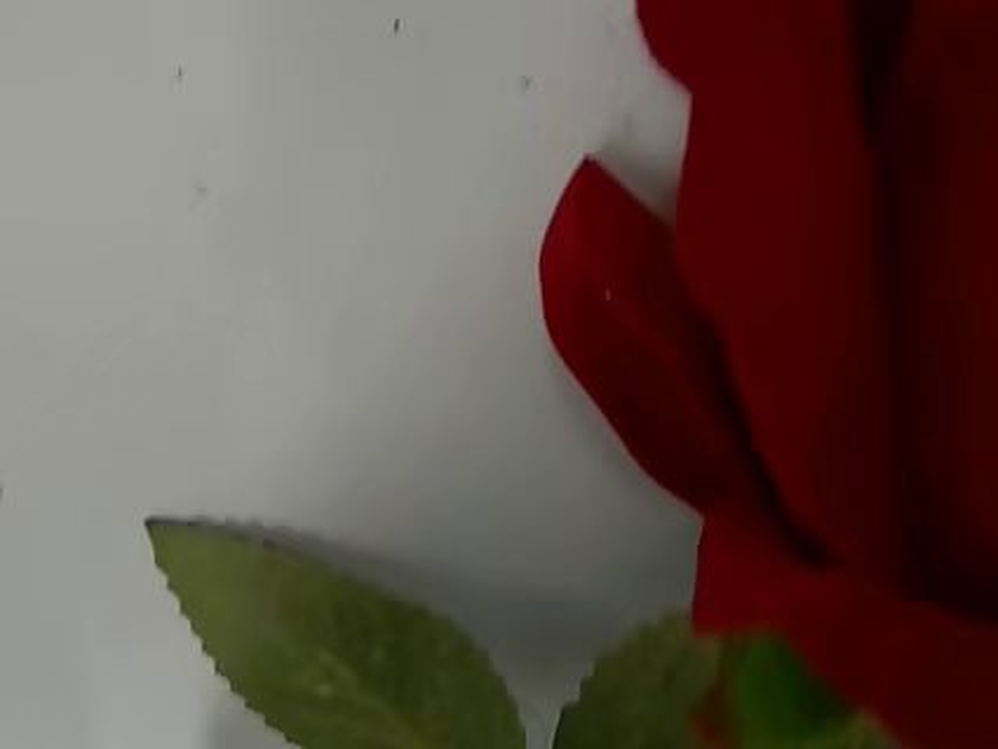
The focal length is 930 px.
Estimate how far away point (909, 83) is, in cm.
7.7
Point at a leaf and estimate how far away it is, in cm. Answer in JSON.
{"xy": [409, 714], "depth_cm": 9.7}
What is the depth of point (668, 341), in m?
0.09
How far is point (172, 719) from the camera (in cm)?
11.3
